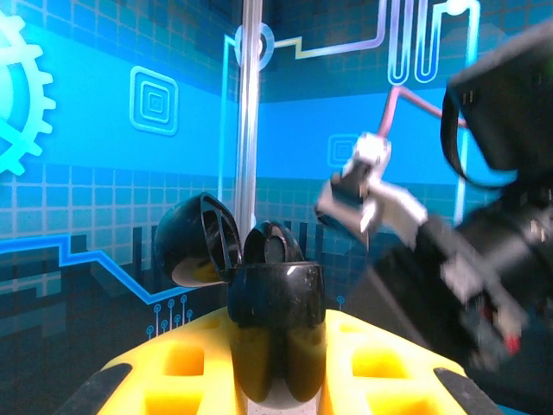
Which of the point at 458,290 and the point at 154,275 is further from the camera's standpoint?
the point at 154,275

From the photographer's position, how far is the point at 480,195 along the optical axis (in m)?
0.639

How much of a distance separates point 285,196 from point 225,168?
0.546 feet

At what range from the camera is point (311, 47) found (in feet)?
2.597

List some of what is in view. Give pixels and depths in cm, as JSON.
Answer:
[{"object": "open black charging case", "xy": [275, 303], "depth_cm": 6.1}]

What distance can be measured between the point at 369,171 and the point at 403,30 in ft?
2.034

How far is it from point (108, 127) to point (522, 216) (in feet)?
1.925

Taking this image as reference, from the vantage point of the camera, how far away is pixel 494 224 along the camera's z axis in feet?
0.580

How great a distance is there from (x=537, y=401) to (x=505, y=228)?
658mm

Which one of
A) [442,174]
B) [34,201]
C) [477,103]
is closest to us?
[477,103]

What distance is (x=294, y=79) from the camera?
81.8 cm

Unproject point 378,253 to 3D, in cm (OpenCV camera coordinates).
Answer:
(22.3, 10.3, 73.9)

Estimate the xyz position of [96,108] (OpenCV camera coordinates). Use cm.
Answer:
(-29.4, -16.1, 54.5)

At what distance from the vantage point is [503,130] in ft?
0.552

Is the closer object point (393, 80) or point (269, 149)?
point (393, 80)

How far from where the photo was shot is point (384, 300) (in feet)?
0.543

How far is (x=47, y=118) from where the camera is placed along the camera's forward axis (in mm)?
485

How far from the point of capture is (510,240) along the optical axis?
168 millimetres
